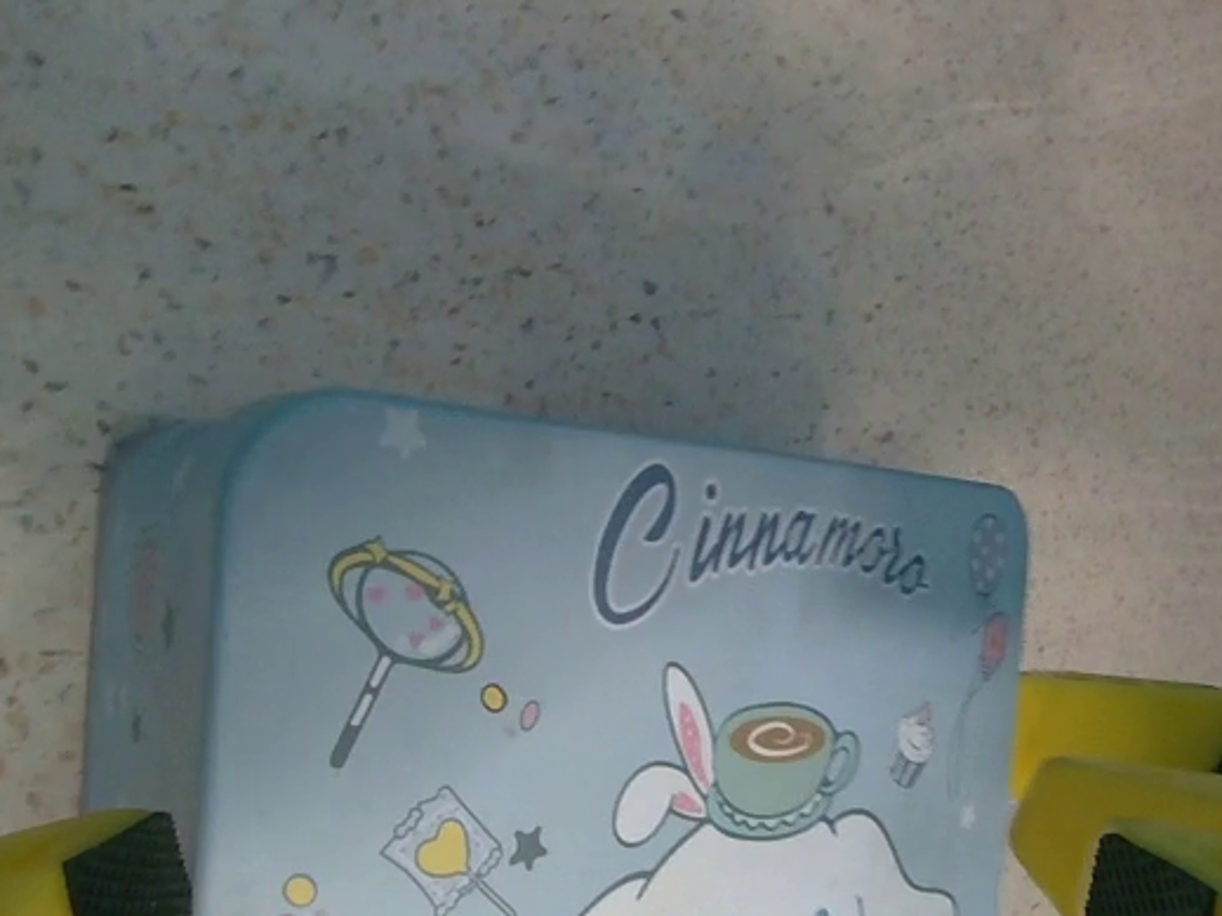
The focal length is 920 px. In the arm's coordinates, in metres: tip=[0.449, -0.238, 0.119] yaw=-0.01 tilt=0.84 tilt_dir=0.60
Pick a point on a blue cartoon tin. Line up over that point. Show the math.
Blue cartoon tin: pixel (573, 752)
Spot straight below the gripper: (478, 797)
Error right in the picture ≈ 0.015 m
Error up in the picture ≈ 0.003 m
Picture right, in the arm's axes = (cos(yaw), sin(yaw)) = (cos(-0.01), sin(-0.01)) = (1.000, -0.010)
Picture up, in the arm's axes = (-sin(yaw), cos(yaw)) = (0.010, 1.000)
Move = error right * picture right + error up * picture up = 0.015 * (1.000, -0.010) + 0.003 * (0.010, 1.000) = (0.015, 0.003) m
Target = tip + move = (0.449, -0.238) + (0.015, 0.003) = (0.464, -0.235) m
Length of the move = sqrt(0.015^2 + 0.003^2) = 0.015 m
Lined up before moving (within 0.02 m)? 0.015 < 0.02, so yes
